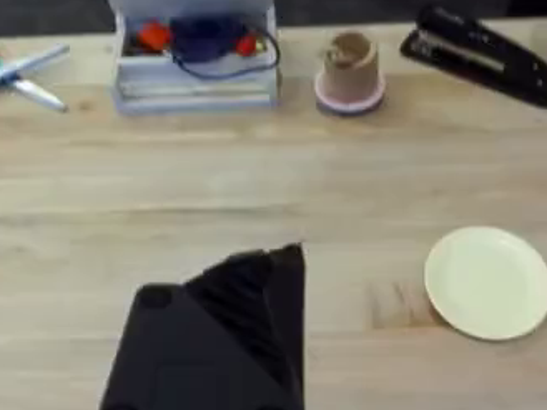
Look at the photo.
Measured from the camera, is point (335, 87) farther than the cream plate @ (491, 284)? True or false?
True
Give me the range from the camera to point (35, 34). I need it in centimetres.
Roughly 210.2 centimetres.
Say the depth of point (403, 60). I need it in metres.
The depth is 0.718 metres.
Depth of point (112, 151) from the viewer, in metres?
The camera is 0.671 metres from point (112, 151).
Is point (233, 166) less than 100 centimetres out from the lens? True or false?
True
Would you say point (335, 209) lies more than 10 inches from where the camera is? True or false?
True
